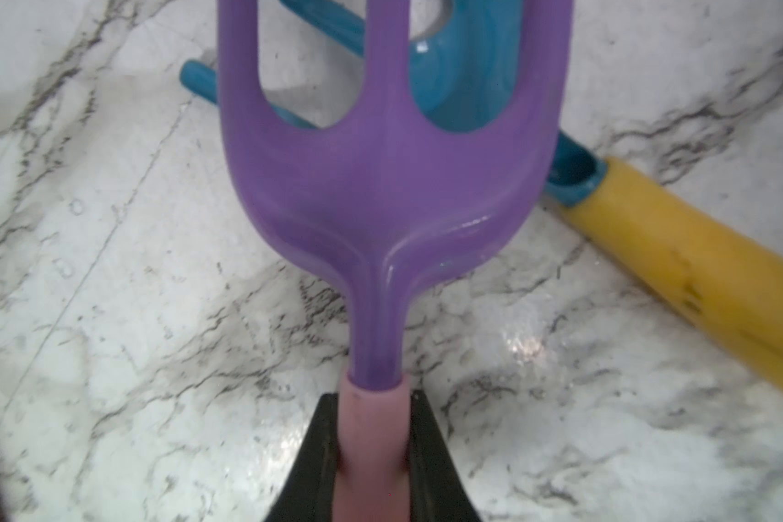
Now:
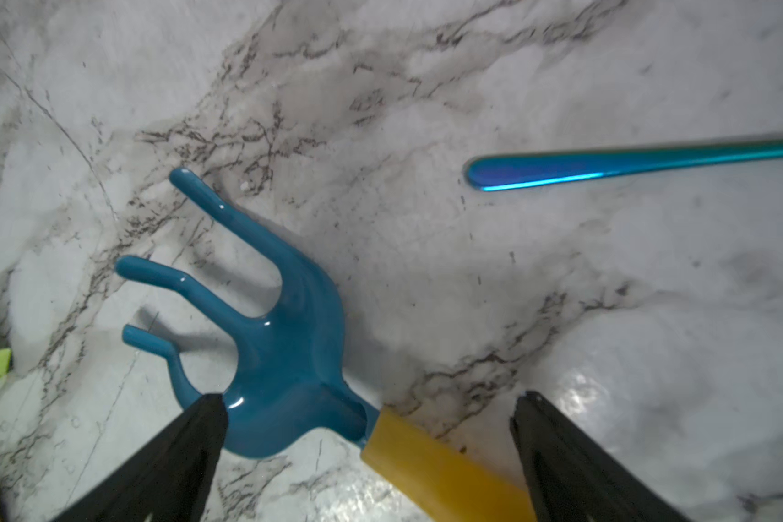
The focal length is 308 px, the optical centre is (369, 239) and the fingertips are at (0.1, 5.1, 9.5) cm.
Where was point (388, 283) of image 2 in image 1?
[580, 12]
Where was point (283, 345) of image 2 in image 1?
[451, 78]
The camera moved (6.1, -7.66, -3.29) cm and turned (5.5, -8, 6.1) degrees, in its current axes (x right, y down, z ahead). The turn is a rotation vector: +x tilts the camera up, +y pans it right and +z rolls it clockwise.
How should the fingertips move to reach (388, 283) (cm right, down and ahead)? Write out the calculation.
Match in image 1: (580, 12)
Lens distortion: small
Without the rotation = (580, 12) rotated by (-5.5, 8, -6.1) degrees = (606, 11)
Shift in y = 11 - 283 = -272 px
Pixels from centre = 11 - 239 = -228 px
Depth = (focal length * move down - pixels from centre * move ahead) / shift = (308 * (-7.66) - (-228) * (-3.29)) / (-272) = (-2359.28 - 750.12) / (-272) = -3109.4 / (-272) = 11.4 cm
Right of the camera = (x - centre x) * depth / focal length = (388 - 369) * 11.4 / 308 = 0.7 cm
Down from the camera = (y - centre y) * depth / focal length = (283 - 239) * 11.4 / 308 = 1.6 cm
Offset = (right, down, depth) - fingertips = (0.7, 1.6, 11.4) - (0.1, 5.1, 9.5) = (0.6, -3.5, 1.9) cm
Would the fingertips close on that exact spot? no
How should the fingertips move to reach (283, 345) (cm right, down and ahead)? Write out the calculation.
Match in image 1: (451, 78)
Lens distortion: small
Without the rotation = (451, 78) rotated by (-5.5, 8, -6.1) degrees = (478, 98)
Shift in y = 98 - 345 = -247 px
Pixels from centre = 98 - 239 = -141 px
Depth = (focal length * move down - pixels from centre * move ahead) / shift = (308 * (-7.66) - (-141) * (-3.29)) / (-247) = (-2359.28 - 463.89) / (-247) = -2823.17 / (-247) = 11.4 cm
Right of the camera: about -3.2 cm
Down from the camera: about 3.6 cm
Offset = (right, down, depth) - fingertips = (-3.2, 3.6, 11.4) - (0.1, 5.1, 9.5) = (-3.3, -1.5, 1.9) cm
Would the fingertips close on that exact spot? no
